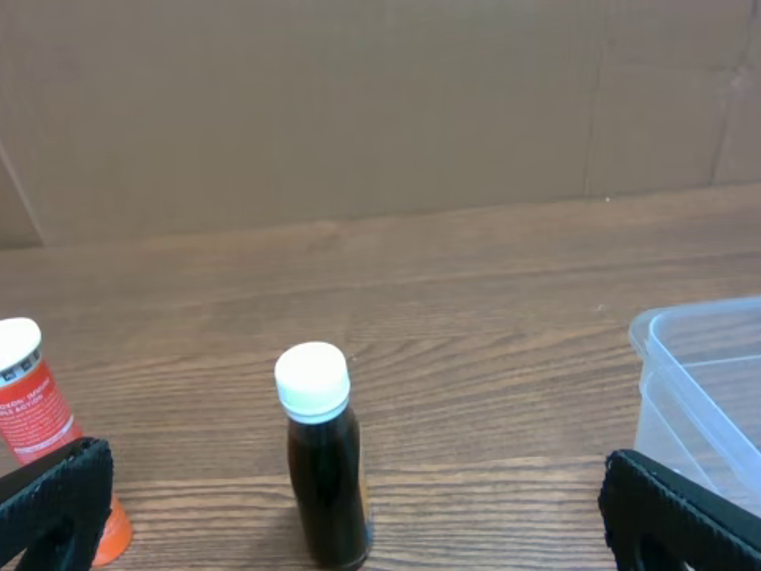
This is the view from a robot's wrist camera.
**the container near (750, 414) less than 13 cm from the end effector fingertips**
No.

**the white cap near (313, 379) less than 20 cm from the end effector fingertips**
Yes.

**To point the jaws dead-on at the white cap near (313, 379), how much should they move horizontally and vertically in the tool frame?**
Left 1.6 cm, down 5.0 cm.

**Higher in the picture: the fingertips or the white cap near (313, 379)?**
The white cap near (313, 379).

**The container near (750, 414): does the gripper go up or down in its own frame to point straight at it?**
Down.

